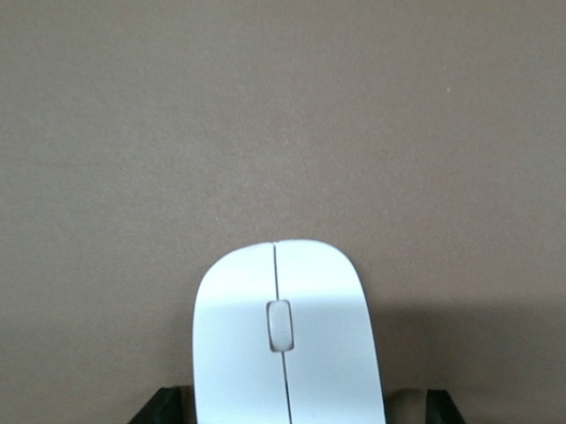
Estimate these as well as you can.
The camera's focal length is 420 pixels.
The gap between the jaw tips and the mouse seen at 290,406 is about 3.9 cm.
